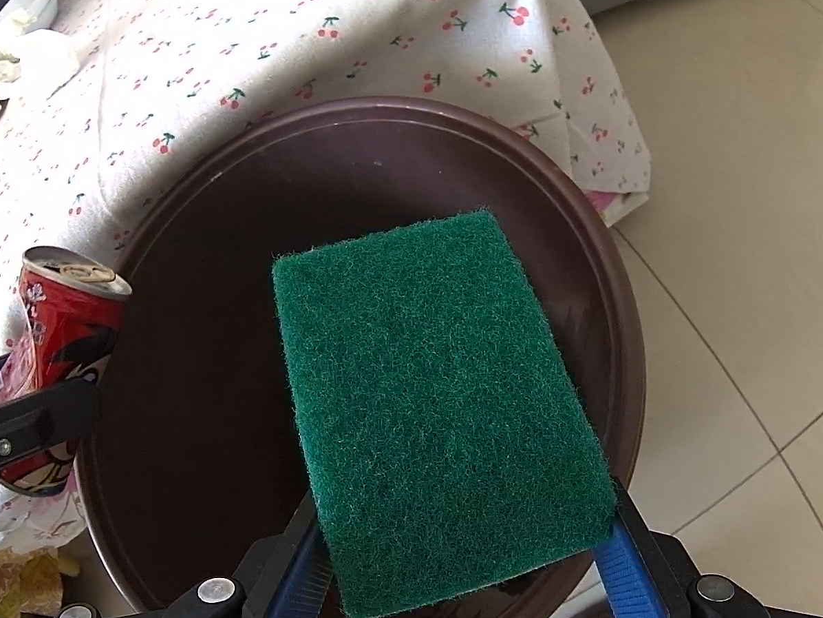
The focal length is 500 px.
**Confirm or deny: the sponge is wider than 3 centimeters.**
yes

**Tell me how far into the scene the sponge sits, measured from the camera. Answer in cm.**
9.4 centimeters

